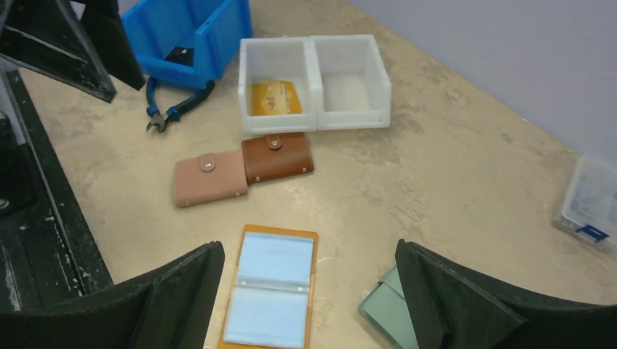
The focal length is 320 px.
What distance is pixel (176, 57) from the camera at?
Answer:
approx. 644 mm
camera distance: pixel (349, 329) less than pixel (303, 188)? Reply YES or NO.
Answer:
YES
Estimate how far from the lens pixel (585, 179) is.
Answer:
approx. 468 mm
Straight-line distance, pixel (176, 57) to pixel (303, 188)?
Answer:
approx. 407 mm
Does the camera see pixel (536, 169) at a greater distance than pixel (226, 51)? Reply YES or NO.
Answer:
NO
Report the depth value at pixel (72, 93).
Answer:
approx. 591 mm
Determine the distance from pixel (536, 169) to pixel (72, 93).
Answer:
approx. 845 mm
